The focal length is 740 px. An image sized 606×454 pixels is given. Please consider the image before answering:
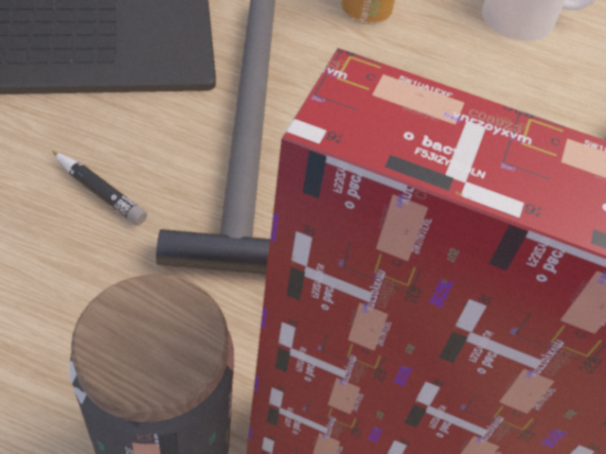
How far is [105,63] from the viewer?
0.655 m

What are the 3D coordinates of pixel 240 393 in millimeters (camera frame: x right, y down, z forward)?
(-42, 111, 493)

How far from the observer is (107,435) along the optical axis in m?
0.355

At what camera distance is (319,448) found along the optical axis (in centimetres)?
41.0

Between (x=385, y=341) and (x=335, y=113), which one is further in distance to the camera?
(x=385, y=341)

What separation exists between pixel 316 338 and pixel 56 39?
467 mm

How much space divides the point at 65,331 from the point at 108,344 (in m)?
0.177

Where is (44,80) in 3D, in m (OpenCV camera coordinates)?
(-0.222, -0.125, 0.635)

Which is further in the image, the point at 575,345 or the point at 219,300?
the point at 219,300

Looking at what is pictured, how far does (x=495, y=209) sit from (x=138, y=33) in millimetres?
532

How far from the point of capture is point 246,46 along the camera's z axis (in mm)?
675

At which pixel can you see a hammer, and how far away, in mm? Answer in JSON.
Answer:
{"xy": [240, 171], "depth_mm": 577}

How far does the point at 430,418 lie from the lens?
1.100 feet

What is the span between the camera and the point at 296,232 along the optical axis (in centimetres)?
27.1

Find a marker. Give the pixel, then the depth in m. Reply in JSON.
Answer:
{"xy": [103, 190], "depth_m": 0.569}

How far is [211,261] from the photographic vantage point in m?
0.532

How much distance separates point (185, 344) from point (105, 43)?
1.336 feet

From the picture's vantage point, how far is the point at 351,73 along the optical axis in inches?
10.21

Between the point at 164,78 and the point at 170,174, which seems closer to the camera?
the point at 170,174

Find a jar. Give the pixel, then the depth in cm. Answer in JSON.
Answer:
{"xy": [153, 369], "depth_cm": 34.1}
